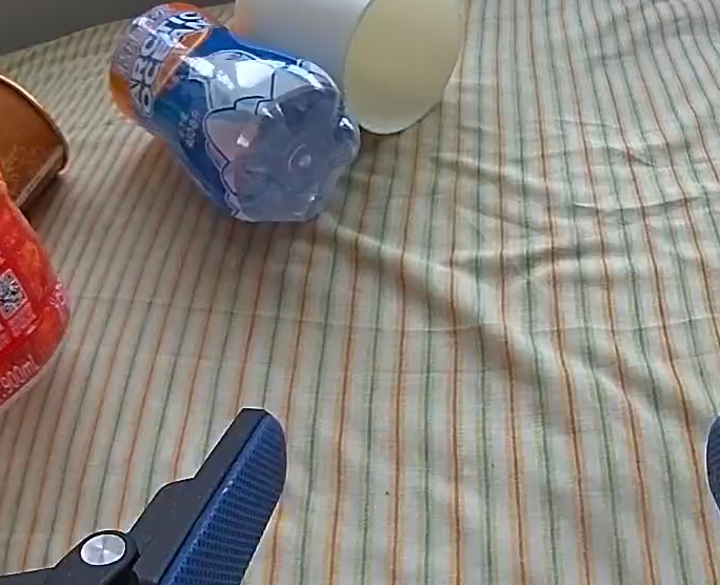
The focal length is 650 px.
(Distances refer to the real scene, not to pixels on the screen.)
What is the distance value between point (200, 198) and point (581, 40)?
201 mm

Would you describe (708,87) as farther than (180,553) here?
Yes

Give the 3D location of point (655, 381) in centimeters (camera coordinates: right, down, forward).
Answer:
(9.0, 2.9, 18.5)

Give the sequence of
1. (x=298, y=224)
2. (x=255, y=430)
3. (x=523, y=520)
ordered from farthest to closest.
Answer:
1. (x=298, y=224)
2. (x=523, y=520)
3. (x=255, y=430)

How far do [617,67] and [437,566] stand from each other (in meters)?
0.244

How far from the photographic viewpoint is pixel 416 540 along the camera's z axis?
0.175 meters

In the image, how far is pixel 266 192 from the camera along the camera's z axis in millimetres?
232

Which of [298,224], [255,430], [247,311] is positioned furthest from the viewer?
[298,224]

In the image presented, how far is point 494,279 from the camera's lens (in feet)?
0.734

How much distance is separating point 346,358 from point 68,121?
246 mm

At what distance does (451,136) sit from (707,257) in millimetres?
124

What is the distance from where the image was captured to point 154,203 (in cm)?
28.6

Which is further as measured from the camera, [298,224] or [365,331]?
[298,224]

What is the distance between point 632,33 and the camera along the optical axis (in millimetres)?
297

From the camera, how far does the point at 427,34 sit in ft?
0.883

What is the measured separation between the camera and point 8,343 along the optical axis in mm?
177

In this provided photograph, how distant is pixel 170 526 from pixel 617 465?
0.134 m

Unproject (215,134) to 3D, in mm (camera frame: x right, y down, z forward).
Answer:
(-52, -54, 219)

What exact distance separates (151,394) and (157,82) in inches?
4.92

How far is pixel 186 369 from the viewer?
227mm

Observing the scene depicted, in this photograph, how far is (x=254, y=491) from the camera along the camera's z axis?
10.5 cm

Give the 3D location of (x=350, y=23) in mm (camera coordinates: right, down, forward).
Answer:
(-7, -103, 236)

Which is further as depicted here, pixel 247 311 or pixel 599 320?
pixel 247 311
